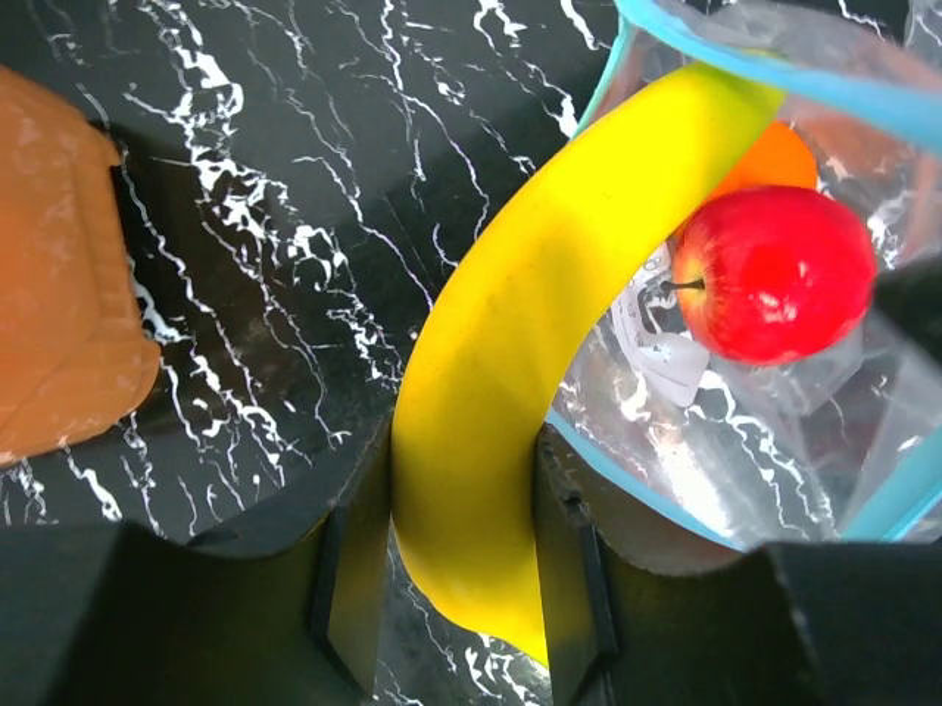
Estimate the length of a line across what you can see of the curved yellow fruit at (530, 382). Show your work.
Physical span ≈ 13.4 cm
Edge pixels: (437, 606), (657, 81)
Span in the image = √((657 − 437)² + (606 − 81)²) = 569 px
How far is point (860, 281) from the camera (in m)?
0.192
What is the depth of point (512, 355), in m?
0.121
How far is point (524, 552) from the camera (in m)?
0.134
